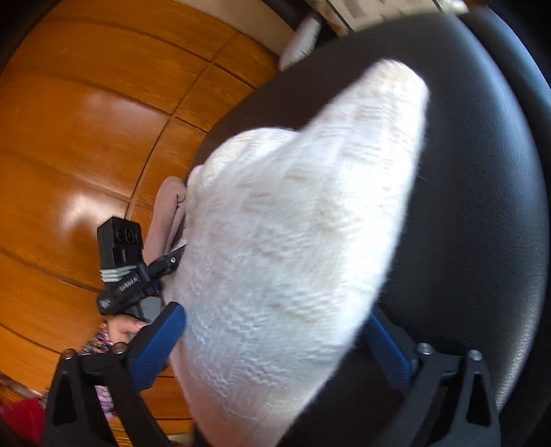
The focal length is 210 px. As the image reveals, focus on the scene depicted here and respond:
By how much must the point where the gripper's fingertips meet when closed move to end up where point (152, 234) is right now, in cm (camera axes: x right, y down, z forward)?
(-36.1, -5.5, 44.4)

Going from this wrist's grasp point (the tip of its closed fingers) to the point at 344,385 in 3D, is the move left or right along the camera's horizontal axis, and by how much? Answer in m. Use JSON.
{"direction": "right", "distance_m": 0.044}

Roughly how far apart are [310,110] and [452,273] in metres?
0.23

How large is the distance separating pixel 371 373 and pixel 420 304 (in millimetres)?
48

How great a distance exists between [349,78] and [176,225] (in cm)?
55.2

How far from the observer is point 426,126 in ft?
0.34

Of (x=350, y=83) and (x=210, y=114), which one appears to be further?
(x=210, y=114)

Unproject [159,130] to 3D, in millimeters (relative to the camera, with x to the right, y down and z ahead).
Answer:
(-470, -464, 716)

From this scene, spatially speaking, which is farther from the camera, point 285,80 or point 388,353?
point 285,80

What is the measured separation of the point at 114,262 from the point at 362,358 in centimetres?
27.7

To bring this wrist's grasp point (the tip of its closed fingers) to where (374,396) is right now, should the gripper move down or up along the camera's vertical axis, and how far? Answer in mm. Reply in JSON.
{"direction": "down", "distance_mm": 53}

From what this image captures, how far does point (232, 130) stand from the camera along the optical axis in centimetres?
44.0

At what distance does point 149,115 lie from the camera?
673 mm

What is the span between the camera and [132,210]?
2.346ft

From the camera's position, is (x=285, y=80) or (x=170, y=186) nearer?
(x=285, y=80)

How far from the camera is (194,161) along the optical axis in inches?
28.08

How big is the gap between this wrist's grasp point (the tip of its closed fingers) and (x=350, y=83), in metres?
0.23

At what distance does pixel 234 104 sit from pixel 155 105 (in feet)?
1.27

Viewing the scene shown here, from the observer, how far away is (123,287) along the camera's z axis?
0.21 meters

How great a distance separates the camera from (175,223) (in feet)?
1.86

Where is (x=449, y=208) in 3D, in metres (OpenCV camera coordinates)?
(0.100, -0.018, 0.087)

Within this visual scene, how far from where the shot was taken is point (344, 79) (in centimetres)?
18.6

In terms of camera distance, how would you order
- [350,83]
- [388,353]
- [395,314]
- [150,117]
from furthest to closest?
[150,117], [350,83], [395,314], [388,353]

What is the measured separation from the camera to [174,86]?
0.70 meters

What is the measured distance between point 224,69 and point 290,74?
2.645 feet

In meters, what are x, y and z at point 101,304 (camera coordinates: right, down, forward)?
(-0.227, 0.086, 0.207)

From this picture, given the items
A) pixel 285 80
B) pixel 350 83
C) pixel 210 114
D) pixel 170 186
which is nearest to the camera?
pixel 350 83
